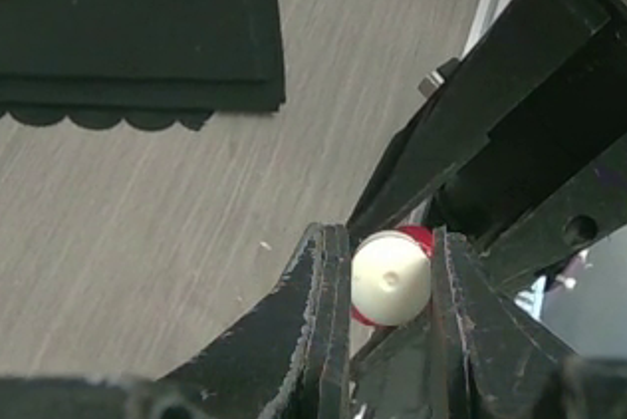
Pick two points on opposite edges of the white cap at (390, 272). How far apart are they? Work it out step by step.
Physical span: about 1.9 cm
Opposite edges: (390, 231), (390, 324)
Apparent span = 324 - 231 = 93 px
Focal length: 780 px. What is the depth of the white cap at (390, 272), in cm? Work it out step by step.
Depth = focal length * physical span / apparent span = 780 * 1.9 / 93 = 15.9 cm
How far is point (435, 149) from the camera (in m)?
0.217
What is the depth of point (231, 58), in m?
0.604
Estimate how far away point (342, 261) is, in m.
0.116
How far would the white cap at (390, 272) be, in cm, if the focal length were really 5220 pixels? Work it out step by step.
Depth = focal length * physical span / apparent span = 5220 * 1.9 / 93 = 106.6 cm
